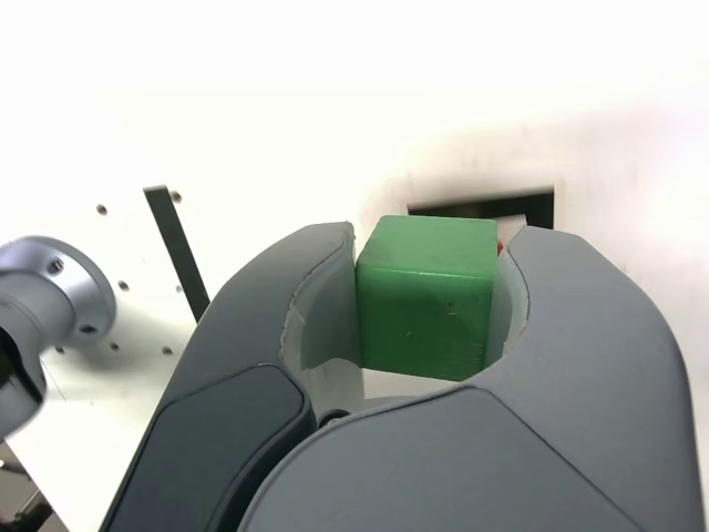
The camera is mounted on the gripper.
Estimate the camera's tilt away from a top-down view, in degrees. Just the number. 27
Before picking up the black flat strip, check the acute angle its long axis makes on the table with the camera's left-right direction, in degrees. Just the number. 79
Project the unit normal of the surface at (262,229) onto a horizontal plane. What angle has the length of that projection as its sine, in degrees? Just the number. 0
